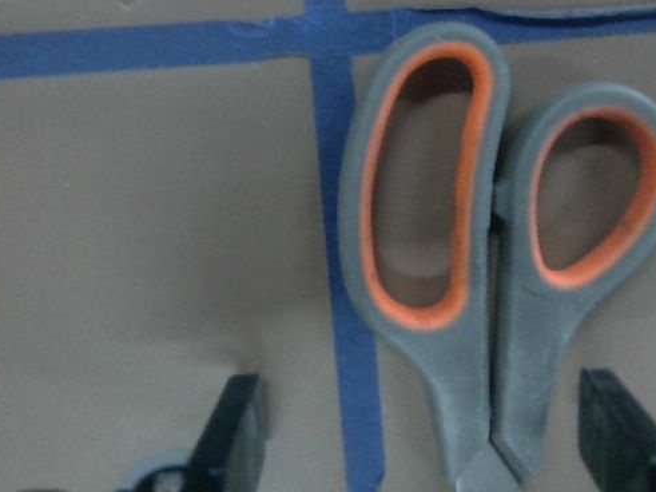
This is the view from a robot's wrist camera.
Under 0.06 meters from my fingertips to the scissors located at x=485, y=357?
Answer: yes
